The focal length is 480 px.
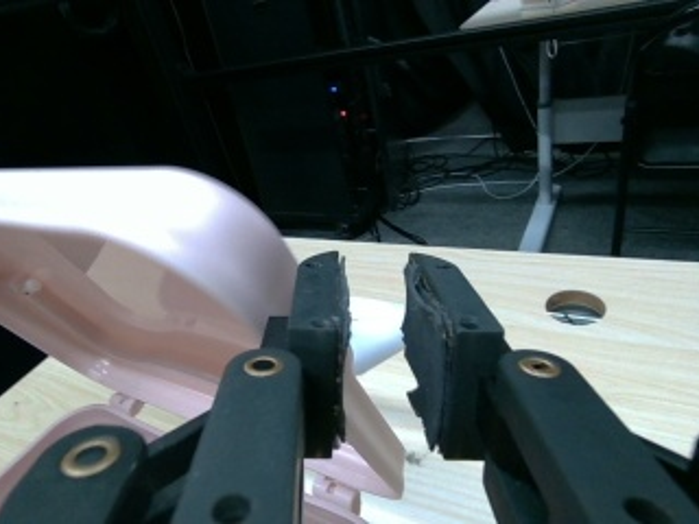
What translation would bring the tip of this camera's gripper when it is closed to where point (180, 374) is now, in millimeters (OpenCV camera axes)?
(-86, 48, 112)

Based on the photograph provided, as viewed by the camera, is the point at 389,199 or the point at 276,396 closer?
the point at 276,396

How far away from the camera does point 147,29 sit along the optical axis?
0.983 m

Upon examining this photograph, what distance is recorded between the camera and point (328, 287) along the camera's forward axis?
89 millimetres

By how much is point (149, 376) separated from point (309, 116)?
147.5 cm

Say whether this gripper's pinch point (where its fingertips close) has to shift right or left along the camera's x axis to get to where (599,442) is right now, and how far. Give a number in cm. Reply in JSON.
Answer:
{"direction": "right", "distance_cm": 2.4}

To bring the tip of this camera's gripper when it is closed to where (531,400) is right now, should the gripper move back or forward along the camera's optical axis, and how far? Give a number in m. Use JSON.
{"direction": "back", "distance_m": 0.050}

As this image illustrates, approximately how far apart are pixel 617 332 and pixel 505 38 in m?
0.855

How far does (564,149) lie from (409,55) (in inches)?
36.03

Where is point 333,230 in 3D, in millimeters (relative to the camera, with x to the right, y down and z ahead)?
(-65, -122, 1826)

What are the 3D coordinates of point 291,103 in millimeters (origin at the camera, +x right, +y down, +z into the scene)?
(-197, -535, 1594)

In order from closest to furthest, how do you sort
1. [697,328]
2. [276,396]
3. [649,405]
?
[276,396]
[649,405]
[697,328]

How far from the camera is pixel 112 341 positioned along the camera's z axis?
231 mm

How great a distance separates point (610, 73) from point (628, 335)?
1.689 m

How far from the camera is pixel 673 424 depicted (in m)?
0.329

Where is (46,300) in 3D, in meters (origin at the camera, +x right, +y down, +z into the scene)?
(-0.138, 0.017, 0.210)

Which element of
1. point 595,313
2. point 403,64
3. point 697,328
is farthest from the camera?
point 403,64

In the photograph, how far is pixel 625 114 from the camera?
1094 mm

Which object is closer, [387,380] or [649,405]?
[649,405]

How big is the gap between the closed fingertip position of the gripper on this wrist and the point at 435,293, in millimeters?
24

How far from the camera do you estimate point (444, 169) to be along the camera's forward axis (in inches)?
85.21

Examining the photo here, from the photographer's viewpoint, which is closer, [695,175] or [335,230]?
[695,175]

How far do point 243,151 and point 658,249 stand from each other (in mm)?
1398

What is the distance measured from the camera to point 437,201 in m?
1.946

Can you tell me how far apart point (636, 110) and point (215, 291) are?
123.3cm

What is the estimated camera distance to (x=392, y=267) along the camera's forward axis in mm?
556

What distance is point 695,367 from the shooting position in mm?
362
